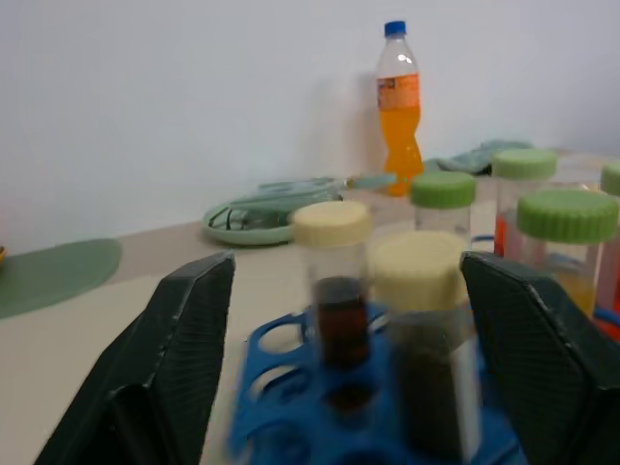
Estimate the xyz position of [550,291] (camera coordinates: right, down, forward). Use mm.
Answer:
(43, 11, 71)

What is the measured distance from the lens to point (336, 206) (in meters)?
0.17

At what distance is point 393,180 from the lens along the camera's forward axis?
516mm

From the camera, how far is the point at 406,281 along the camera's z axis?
11.7 centimetres

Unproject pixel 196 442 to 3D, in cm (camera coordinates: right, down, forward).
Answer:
(-2.1, 3.8, 7.2)

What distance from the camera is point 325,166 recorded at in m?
0.65

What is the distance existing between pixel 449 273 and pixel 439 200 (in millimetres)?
84

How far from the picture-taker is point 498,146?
2.323 ft

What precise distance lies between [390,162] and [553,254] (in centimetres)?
47.2

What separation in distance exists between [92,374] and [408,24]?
69.0 cm

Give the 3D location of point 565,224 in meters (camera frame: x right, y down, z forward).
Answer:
(0.093, -0.003, 0.142)

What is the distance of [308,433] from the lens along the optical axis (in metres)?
0.15

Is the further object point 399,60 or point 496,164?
point 399,60

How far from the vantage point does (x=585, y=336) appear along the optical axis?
6.2cm

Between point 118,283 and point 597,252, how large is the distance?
1.389ft

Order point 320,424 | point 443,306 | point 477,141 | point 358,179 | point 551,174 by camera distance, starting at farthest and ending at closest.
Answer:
point 477,141 > point 358,179 > point 551,174 > point 320,424 > point 443,306

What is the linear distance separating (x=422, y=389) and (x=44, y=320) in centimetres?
36.9

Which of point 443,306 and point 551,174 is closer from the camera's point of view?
point 443,306

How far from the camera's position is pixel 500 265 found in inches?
3.37

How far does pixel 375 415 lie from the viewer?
0.16 m

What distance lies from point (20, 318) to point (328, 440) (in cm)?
36.3

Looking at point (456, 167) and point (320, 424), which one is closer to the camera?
point (320, 424)

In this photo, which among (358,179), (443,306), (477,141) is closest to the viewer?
(443,306)
